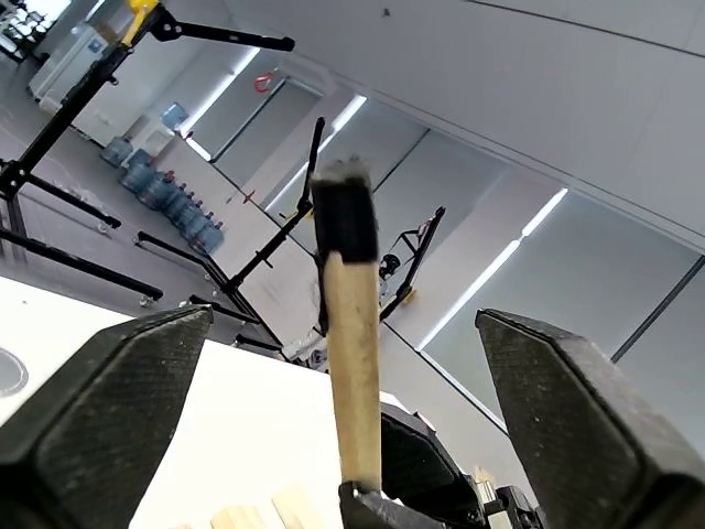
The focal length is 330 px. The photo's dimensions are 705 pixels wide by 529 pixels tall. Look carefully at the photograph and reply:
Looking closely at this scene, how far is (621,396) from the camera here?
2.14 inches

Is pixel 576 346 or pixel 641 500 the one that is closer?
pixel 641 500

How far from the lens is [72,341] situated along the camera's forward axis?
32.0 cm

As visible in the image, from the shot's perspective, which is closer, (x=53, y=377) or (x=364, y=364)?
(x=53, y=377)

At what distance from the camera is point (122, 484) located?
2.45 inches

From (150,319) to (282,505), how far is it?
1.164ft

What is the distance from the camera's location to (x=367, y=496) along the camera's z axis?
11.5 centimetres

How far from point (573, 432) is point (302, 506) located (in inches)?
15.05

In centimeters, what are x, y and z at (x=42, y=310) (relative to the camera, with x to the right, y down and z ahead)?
(-29.9, 2.0, 32.2)

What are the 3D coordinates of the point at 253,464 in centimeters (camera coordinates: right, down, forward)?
(-11.2, 20.0, 38.3)

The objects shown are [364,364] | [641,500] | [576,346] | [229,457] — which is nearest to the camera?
[641,500]

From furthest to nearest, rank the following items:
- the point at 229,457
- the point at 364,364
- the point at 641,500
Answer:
1. the point at 229,457
2. the point at 364,364
3. the point at 641,500

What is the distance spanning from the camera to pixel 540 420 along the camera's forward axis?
0.225 feet

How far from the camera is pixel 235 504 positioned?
31.6 centimetres

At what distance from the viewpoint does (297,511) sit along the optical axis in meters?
0.35

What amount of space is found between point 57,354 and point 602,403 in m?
0.39

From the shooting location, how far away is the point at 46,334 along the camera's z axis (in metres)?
0.30

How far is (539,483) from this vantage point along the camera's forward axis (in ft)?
0.22

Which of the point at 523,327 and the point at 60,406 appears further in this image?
the point at 523,327

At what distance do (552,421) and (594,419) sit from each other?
0.01 metres

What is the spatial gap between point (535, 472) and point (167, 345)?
0.09 meters

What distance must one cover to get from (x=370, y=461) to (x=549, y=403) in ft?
0.23

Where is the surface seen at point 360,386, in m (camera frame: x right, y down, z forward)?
(0.003, 0.031, 0.105)
